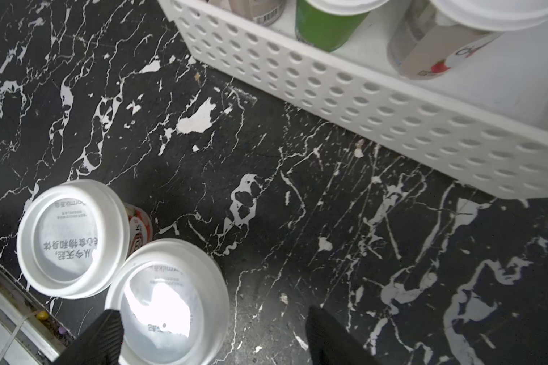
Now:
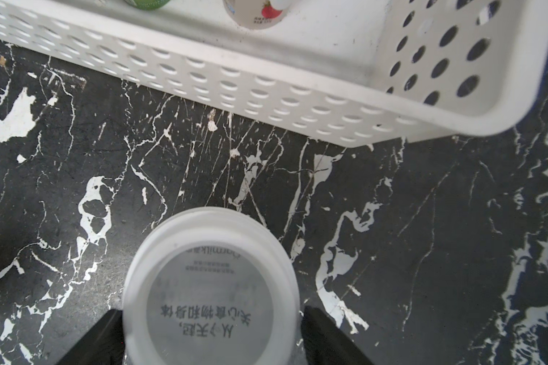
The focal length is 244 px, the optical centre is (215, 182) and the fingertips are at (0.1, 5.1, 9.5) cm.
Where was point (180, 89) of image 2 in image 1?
[338, 114]
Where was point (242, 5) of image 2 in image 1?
[413, 59]
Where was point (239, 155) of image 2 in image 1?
[380, 183]
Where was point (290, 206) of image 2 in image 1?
[426, 240]
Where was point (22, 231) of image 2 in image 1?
[185, 203]
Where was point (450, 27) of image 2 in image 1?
out of view
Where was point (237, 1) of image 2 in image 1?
[410, 56]
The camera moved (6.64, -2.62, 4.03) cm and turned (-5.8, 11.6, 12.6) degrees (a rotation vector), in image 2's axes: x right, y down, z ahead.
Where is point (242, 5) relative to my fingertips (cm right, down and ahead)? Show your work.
Same point in image 1: (413, 59)
Lens distortion: small
Corrected for the turn = (413, 59) rotated by (5.8, -11.6, -12.6) degrees = (321, 10)
Disparity in x = 321 − 242 = 79 px
Pixels from centre = 321 − 215 = 106 px
Depth = (focal length × move right − pixels from centre × move ahead) ÷ disparity = (244 × 6.64 − 106 × 4.03) ÷ 79 = (1620.16 − 427.18) ÷ 79 = 1192.98 ÷ 79 = 15.1 cm
Right of the camera ≈ 1.7 cm
Down from the camera ≈ -10.3 cm
Offset = (right, down, depth) − fingertips = (1.7, -10.3, 15.1) − (0.1, 5.1, 9.5) = (1.6, -15.4, 5.6) cm
If I closed now, would that point be between the fingertips? no
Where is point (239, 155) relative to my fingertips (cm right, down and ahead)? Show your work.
Same point in image 1: (380, 183)
Lens distortion: small
Corrected for the turn = (380, 183) rotated by (5.8, -11.6, -12.6) degrees = (312, 132)
Disparity in x = 312 − 239 = 73 px
Pixels from centre = 312 − 215 = 97 px
Depth = (focal length × move right − pixels from centre × move ahead) ÷ disparity = (244 × 6.64 − 97 × 4.03) ÷ 73 = (1620.16 − 390.91) ÷ 73 = 1229.25 ÷ 73 = 16.8 cm
Right of the camera ≈ 1.7 cm
Down from the camera ≈ -1.7 cm
Offset = (right, down, depth) − fingertips = (1.7, -1.7, 16.8) − (0.1, 5.1, 9.5) = (1.6, -6.8, 7.3) cm
If I closed now, would that point be between the fingertips? no
